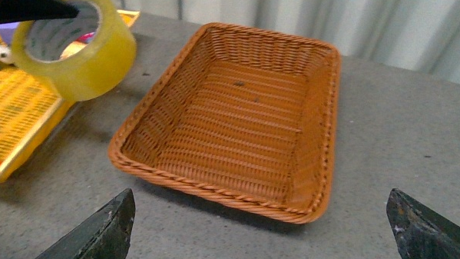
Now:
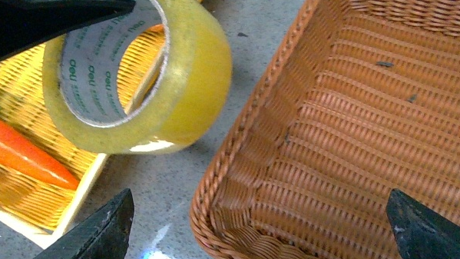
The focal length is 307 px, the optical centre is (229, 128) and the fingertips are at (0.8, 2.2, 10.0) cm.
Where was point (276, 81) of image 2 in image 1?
[167, 83]
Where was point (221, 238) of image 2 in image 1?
[131, 160]
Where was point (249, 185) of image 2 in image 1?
[152, 149]
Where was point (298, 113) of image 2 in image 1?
[185, 111]
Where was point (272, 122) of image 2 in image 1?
[166, 110]
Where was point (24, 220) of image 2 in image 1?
out of view
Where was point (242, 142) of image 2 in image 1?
[145, 112]
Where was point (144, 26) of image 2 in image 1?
[80, 33]
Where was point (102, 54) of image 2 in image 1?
[51, 44]
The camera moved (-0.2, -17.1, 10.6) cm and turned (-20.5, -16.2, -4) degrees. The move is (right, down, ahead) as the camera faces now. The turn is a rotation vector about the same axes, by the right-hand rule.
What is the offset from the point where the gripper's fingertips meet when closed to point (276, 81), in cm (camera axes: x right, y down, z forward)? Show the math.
Same point in image 1: (167, 83)
Lens distortion: small
With the camera's turn undone = (167, 83) rotated by (20.5, 16.2, 4) degrees = (261, -42)
Shift in y = -42 - 81 = -123 px
Pixels from centre = -42 - 128 = -170 px
Depth = (focal length * move down - pixels from centre * move ahead) / shift = (307 * (-17.1) - (-170) * 10.6) / (-123) = (-5249.7 - (-1802)) / (-123) = -3447.7 / (-123) = 28.0 cm
Right of the camera = (x - centre x) * depth / focal length = (276 - 229) * 28.0 / 307 = 4.3 cm
Down from the camera = (y - centre y) * depth / focal length = (81 - 128) * 28.0 / 307 = -4.3 cm
Offset = (right, down, depth) - fingertips = (4.3, -4.3, 28.0) - (0.8, 2.2, 10.0) = (3.5, -6.5, 18.0) cm
Between the fingers? no
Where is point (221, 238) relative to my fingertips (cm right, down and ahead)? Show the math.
Same point in image 1: (131, 160)
Lens distortion: small
With the camera's turn undone = (131, 160) rotated by (20.5, 16.2, 4) degrees = (222, 45)
Shift in y = 45 - 238 = -193 px
Pixels from centre = 45 - 128 = -83 px
Depth = (focal length * move down - pixels from centre * move ahead) / shift = (307 * (-17.1) - (-83) * 10.6) / (-193) = (-5249.7 - (-879.8)) / (-193) = -4369.9 / (-193) = 22.6 cm
Right of the camera = (x - centre x) * depth / focal length = (221 - 229) * 22.6 / 307 = -0.6 cm
Down from the camera = (y - centre y) * depth / focal length = (238 - 128) * 22.6 / 307 = 8.1 cm
Offset = (right, down, depth) - fingertips = (-0.6, 8.1, 22.6) - (0.8, 2.2, 10.0) = (-1.4, 5.9, 12.6) cm
Between the fingers? no
